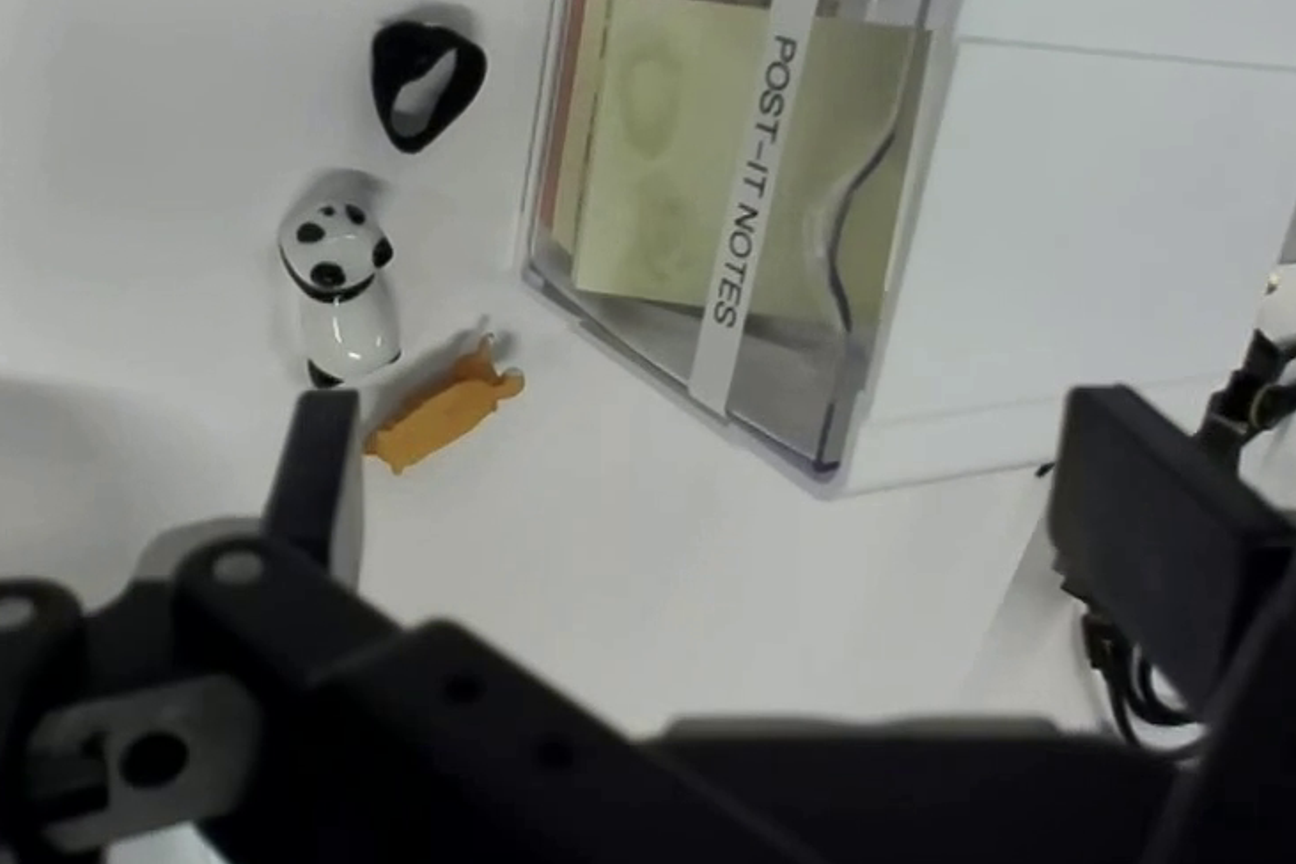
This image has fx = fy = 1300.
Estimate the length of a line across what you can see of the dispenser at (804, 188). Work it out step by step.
Physical size ≈ 17.5 cm
Edge pixels: (532, 149), (1276, 258)
Size in the image = sqrt((1276 - 532)^2 + (258 - 149)^2) = 752 px
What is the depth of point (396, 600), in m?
0.396
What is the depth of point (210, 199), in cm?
32.1
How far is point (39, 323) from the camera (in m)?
0.314
